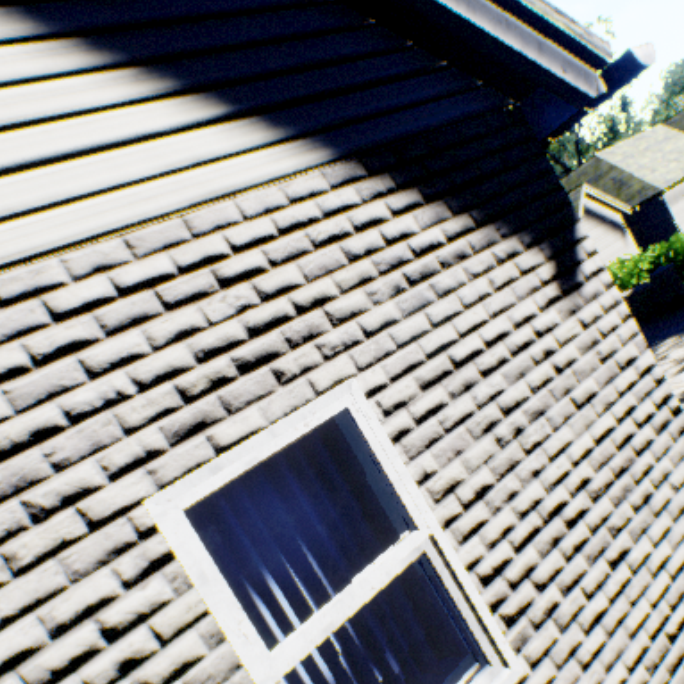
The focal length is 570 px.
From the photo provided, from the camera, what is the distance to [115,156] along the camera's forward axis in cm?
240

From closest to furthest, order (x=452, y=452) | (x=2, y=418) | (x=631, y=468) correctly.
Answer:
(x=2, y=418) < (x=452, y=452) < (x=631, y=468)

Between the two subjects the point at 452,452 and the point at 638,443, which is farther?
the point at 638,443

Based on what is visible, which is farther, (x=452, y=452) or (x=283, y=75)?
(x=283, y=75)

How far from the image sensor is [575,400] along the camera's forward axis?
3211mm

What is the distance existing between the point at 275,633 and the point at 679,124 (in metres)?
52.2

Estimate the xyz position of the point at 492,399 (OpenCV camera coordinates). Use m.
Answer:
(0.78, 0.31, 2.92)

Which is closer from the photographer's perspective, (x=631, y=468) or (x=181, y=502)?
(x=181, y=502)

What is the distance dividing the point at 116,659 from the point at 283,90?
254cm

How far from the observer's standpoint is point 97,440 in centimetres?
201

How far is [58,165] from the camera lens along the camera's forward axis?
2.28m

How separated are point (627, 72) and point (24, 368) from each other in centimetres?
347

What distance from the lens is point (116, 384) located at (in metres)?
2.11

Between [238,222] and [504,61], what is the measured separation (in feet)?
5.86

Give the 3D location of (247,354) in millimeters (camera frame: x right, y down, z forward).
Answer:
(-388, 66, 2382)

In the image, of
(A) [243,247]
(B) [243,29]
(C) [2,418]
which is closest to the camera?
(C) [2,418]

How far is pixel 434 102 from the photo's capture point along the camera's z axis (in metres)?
3.40

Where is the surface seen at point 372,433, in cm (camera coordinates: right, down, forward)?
(14, 42, 252)

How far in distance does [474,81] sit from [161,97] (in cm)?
194

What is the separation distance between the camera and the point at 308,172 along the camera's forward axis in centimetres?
283

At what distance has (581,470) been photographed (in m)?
3.06

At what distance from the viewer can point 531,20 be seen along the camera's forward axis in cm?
326

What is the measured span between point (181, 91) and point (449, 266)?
1490 mm
